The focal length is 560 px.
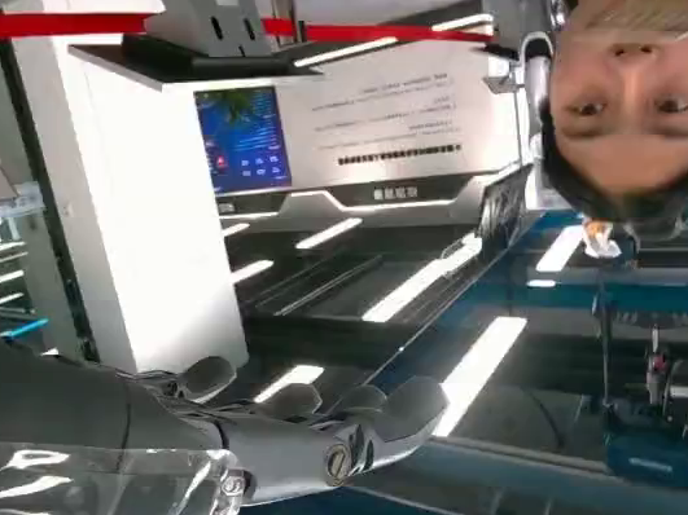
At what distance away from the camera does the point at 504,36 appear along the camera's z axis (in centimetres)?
283.1

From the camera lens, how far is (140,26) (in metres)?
1.227

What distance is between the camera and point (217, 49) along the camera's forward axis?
3.696 feet

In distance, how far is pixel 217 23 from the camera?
1.132 metres
